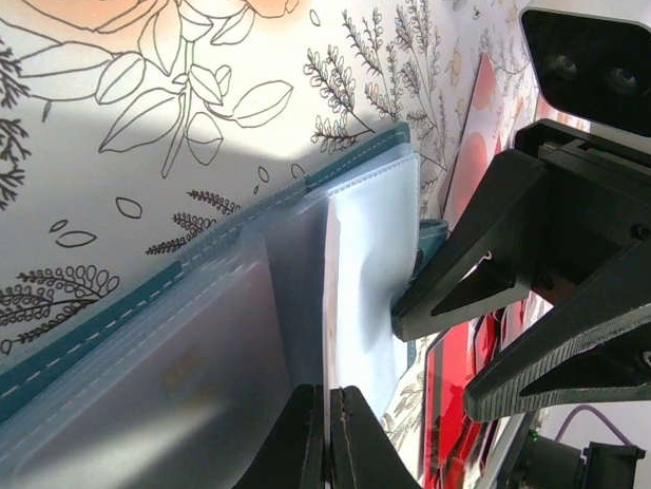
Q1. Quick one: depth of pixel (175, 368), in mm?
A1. 83 mm from the camera.

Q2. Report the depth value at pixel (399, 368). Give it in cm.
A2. Somewhere near 17.6 cm.

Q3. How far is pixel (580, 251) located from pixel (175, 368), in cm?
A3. Roughly 15.7 cm.

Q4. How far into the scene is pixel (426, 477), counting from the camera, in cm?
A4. 25.8 cm from the camera.

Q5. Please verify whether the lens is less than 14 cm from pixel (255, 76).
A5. yes

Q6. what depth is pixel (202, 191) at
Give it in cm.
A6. It's about 9.0 cm away.

